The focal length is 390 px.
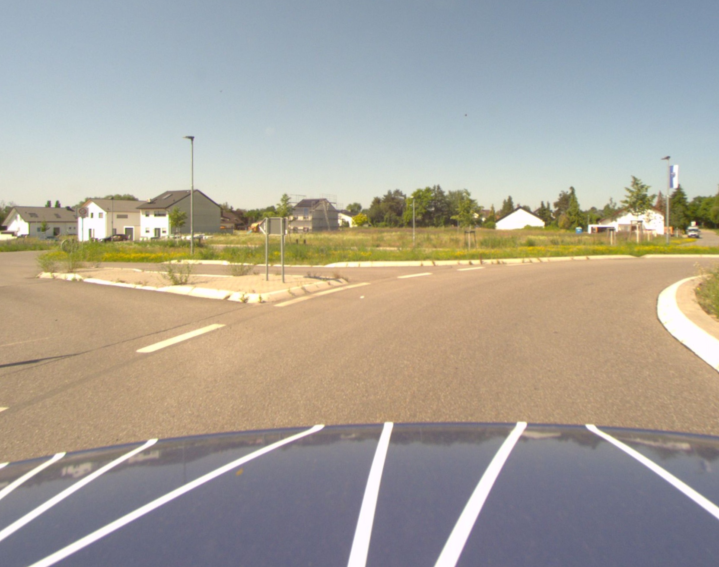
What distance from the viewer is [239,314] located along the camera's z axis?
8.15 metres

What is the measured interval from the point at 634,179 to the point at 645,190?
94 centimetres

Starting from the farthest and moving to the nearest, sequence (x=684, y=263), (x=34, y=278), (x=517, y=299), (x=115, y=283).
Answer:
1. (x=684, y=263)
2. (x=34, y=278)
3. (x=115, y=283)
4. (x=517, y=299)

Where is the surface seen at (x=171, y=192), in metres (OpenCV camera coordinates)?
(-33.82, -16.80, 72.61)

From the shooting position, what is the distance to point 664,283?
1098 centimetres

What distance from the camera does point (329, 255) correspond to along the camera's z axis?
18684 mm

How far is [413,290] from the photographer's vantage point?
10.5 m

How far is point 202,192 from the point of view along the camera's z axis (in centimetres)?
7043

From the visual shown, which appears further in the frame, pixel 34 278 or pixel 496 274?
pixel 34 278

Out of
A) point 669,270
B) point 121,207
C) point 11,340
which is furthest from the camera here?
point 121,207

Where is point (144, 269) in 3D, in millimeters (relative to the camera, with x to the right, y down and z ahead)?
(-9656, -756, 18804)

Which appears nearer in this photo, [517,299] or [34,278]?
[517,299]

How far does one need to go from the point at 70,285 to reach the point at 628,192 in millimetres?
28314

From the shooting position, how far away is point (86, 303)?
9.89 meters

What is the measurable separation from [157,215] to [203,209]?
23.0ft

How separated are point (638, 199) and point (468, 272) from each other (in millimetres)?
15911

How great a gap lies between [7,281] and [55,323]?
10.3 meters

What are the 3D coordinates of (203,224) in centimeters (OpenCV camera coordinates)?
(-2740, -1076, 7158)

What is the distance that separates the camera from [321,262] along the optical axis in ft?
58.2

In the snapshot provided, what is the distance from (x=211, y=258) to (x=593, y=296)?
17.1m

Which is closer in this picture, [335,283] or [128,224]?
[335,283]

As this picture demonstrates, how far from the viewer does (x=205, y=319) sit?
780cm

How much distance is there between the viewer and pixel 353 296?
979 centimetres
